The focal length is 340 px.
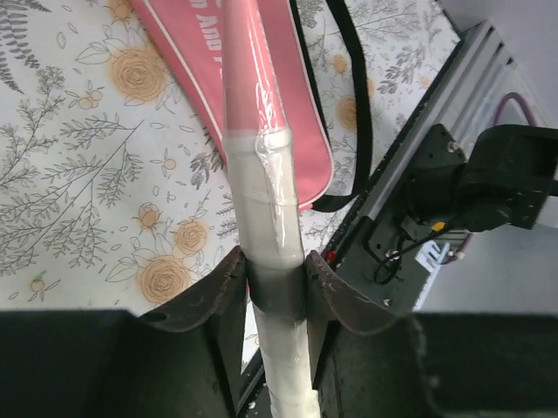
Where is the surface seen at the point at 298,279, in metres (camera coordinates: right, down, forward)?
(0.007, 0.025, 0.129)

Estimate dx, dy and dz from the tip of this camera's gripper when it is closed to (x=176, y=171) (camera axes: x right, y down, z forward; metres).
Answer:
(-0.087, -0.054, 0.141)

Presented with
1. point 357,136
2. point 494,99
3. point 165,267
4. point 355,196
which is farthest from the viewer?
point 494,99

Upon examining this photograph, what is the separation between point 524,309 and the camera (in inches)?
20.05

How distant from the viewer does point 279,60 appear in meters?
0.324

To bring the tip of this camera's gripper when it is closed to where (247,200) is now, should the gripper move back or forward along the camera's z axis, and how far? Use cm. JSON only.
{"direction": "back", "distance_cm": 3.3}

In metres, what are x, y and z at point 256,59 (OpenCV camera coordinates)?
(-0.007, -0.046, 0.102)

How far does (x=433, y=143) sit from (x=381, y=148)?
79mm

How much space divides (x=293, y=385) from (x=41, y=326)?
0.419ft

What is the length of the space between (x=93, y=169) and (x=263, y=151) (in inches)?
8.18

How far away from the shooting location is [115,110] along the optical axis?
0.271 m

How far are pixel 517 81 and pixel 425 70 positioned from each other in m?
0.206

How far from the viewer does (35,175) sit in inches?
9.63

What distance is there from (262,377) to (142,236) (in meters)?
0.171

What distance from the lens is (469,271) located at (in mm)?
455

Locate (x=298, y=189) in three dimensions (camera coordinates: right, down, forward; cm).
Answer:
(1.7, -2.1, 31.7)

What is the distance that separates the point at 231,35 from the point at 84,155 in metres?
0.210

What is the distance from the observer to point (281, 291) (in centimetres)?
12.7

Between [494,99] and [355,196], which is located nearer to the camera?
[355,196]

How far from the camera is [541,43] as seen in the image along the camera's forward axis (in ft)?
1.615

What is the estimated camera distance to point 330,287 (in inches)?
3.83

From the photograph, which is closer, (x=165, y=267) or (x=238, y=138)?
(x=238, y=138)

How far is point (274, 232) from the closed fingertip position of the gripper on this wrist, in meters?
0.032

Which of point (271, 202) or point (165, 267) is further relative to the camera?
point (165, 267)

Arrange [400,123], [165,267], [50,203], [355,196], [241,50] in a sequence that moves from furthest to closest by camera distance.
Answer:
[400,123]
[355,196]
[165,267]
[50,203]
[241,50]

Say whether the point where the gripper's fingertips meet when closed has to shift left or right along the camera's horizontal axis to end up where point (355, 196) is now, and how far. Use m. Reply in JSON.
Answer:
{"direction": "right", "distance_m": 0.078}

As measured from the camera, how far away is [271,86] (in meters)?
0.106
